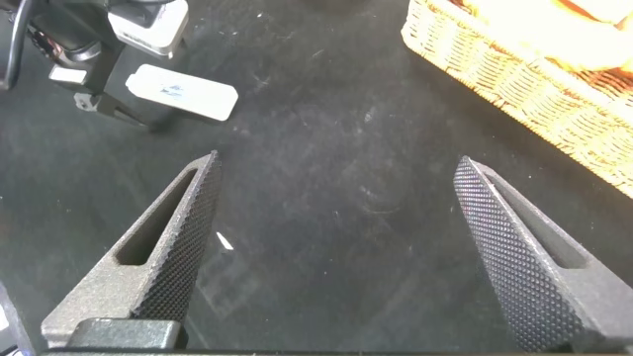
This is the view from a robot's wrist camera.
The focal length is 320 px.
Answer this for the image: the point at (509, 257) closer to the camera than the point at (548, 113)?
A) Yes B) No
Answer: A
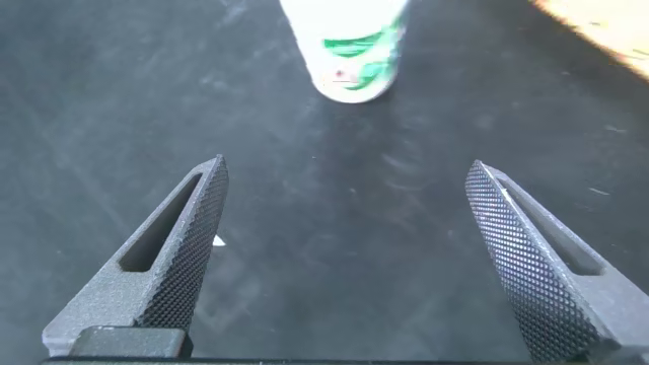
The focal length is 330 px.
Answer this for the image: the point at (288, 282) closer to the camera than the point at (98, 68)?
A) No B) Yes
Answer: B
